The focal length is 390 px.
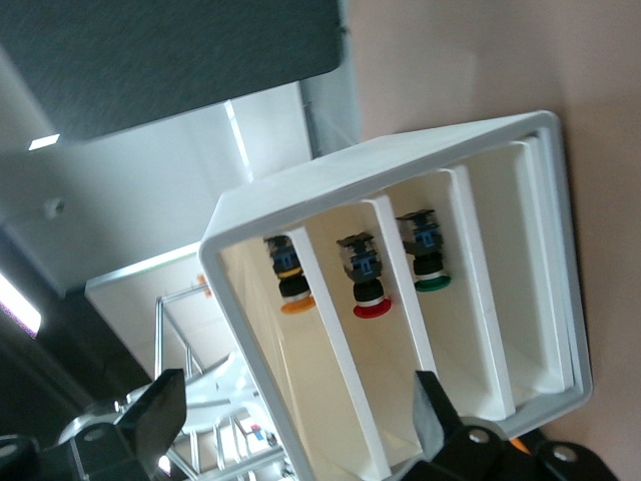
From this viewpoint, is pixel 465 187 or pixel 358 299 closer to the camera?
pixel 465 187

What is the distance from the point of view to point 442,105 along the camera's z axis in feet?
1.519

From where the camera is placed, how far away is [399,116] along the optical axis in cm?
58.4

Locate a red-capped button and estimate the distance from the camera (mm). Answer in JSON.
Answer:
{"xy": [368, 295], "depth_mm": 373}

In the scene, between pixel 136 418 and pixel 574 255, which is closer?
pixel 136 418

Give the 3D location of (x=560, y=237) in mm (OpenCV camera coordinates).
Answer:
(202, -6, 328)

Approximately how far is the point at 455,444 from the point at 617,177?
269 mm

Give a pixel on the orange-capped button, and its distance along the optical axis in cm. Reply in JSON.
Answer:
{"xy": [288, 289], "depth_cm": 36.3}

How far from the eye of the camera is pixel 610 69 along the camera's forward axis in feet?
0.845

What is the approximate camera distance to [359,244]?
1.187ft

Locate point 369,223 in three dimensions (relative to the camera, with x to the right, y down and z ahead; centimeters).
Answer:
(4.2, -1.9, 35.8)

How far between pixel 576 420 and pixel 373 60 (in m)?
0.551

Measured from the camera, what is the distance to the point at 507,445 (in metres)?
0.105

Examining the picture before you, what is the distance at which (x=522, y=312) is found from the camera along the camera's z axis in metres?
0.399

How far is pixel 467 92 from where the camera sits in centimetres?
40.9

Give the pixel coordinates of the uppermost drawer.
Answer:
(301, 381)

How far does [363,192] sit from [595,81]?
180 mm

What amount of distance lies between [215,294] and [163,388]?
0.140 metres

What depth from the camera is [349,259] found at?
36.4cm

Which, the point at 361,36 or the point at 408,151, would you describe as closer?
the point at 408,151
